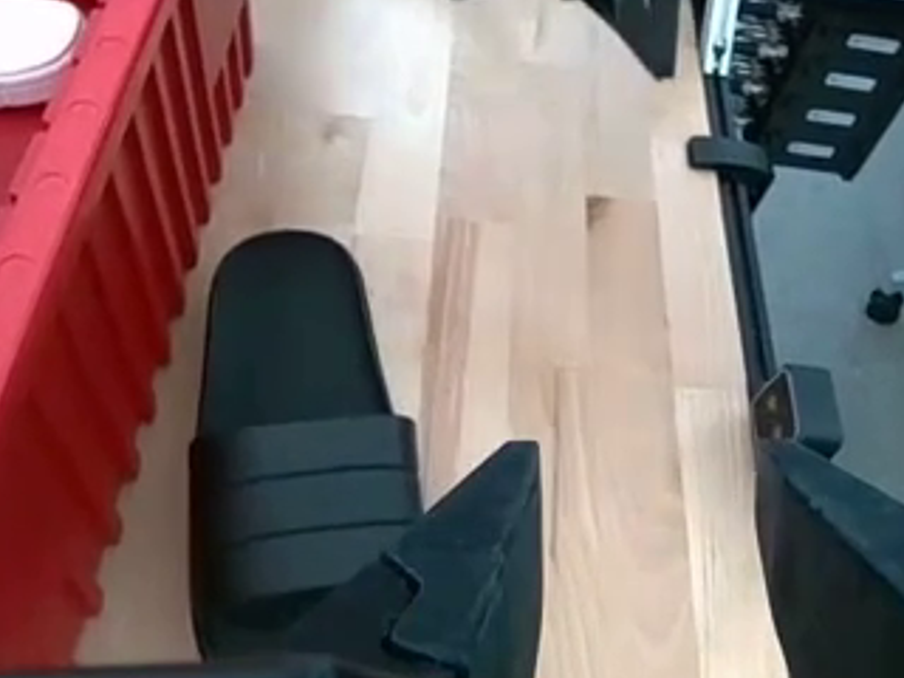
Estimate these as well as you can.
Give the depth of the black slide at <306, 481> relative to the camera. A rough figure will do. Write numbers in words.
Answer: Thirty-eight centimetres.
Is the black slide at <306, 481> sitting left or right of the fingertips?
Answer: Left.
